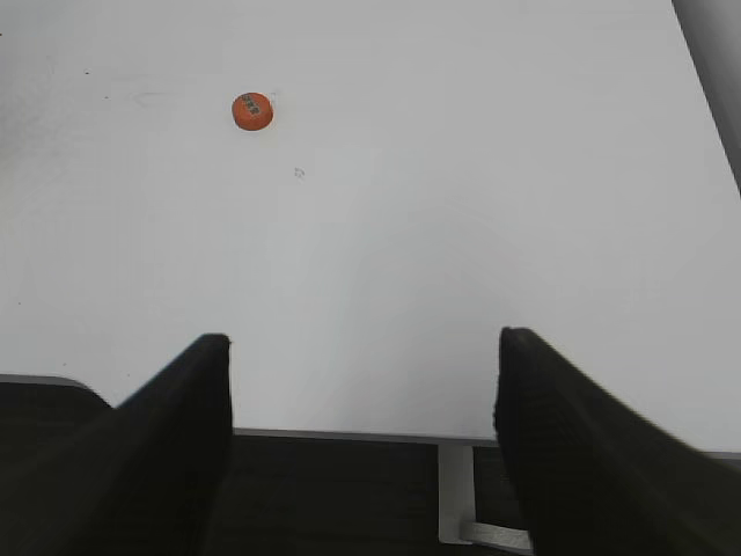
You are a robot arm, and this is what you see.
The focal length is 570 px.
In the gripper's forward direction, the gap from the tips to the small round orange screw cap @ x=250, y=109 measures 33.6 centimetres.
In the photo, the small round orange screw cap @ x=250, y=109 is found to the left of the gripper.
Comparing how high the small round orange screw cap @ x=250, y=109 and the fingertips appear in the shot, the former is higher.
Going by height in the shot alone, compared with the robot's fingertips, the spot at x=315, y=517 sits lower.
